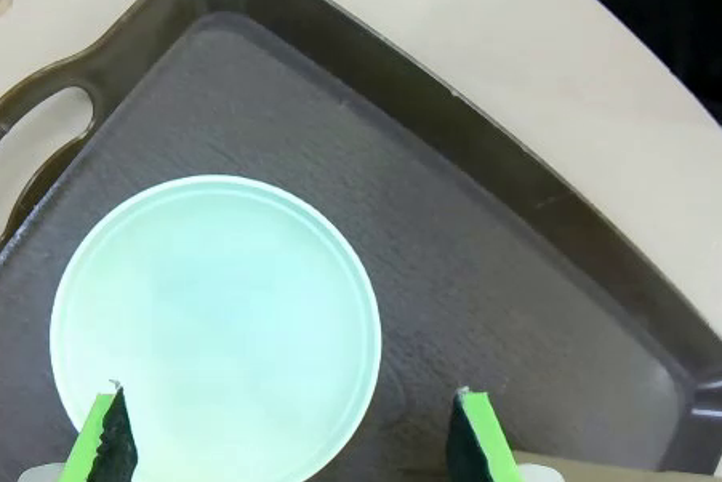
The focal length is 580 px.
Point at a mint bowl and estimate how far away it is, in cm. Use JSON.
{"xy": [218, 327], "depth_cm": 21.3}
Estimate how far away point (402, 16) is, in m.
0.284
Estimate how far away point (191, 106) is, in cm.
26.0
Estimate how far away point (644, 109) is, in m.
0.299
